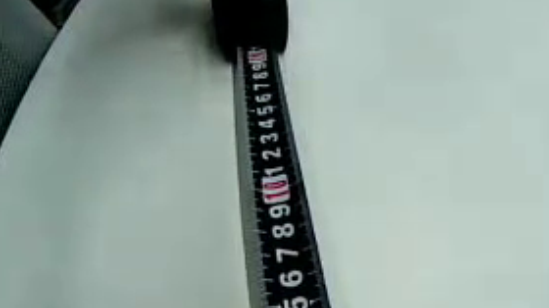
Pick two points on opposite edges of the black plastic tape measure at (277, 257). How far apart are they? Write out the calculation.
Real size ≈ 2.3 cm
Endpoints: (253, 263), (316, 250)
Apparent size = √((316 - 253)² + (263 - 250)²) = 64 px
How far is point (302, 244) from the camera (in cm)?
15.1
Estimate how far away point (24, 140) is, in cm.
21.7
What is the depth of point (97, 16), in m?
0.308
